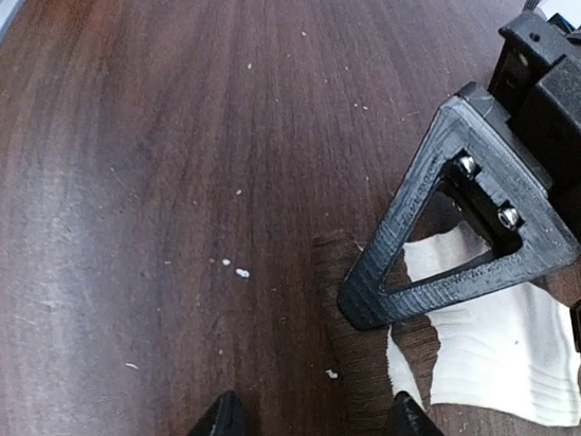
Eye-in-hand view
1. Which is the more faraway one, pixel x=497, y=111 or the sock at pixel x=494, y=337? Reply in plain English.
Looks like the sock at pixel x=494, y=337.
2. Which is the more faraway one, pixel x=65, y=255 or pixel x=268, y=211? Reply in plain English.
Looks like pixel x=268, y=211.
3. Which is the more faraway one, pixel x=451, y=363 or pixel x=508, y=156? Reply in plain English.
Looks like pixel x=451, y=363.
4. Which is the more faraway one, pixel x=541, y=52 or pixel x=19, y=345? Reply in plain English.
Looks like pixel x=19, y=345.
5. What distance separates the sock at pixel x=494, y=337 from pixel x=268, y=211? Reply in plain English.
About 12.9 cm, straight-line.
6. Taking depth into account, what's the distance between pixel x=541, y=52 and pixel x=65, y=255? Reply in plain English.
Somewhere around 15.9 cm.
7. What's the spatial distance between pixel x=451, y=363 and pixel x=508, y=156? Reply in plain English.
Best guess: 10.0 cm.
